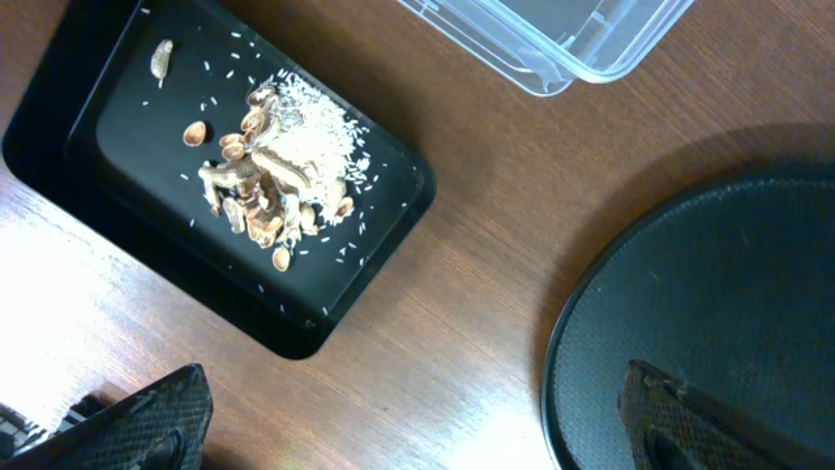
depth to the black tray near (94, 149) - 0.34 m
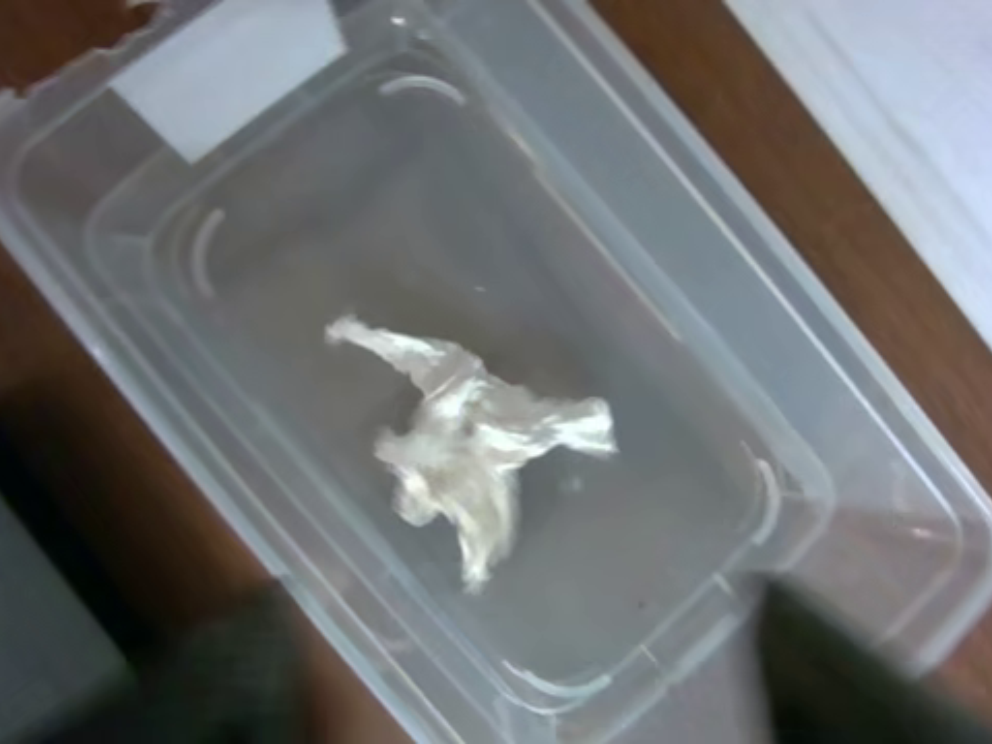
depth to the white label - 0.24 m
